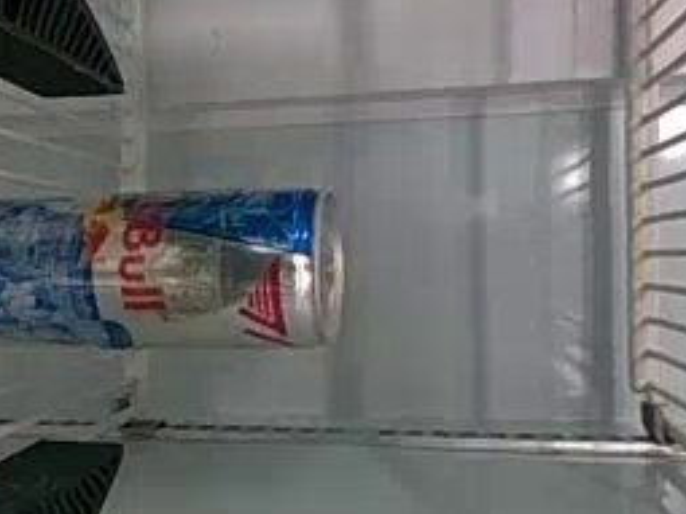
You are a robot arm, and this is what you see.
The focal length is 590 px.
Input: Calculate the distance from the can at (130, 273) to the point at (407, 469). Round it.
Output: around 6 in
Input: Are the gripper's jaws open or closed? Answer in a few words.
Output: They are open.
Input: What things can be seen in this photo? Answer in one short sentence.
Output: There is a Red Bull can, white wire racks, pale smooth panels and two black ridged gripper fingers.
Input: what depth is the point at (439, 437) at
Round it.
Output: around 12 in
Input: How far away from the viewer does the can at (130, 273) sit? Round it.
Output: around 7 in
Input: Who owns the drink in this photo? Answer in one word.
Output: Unknown
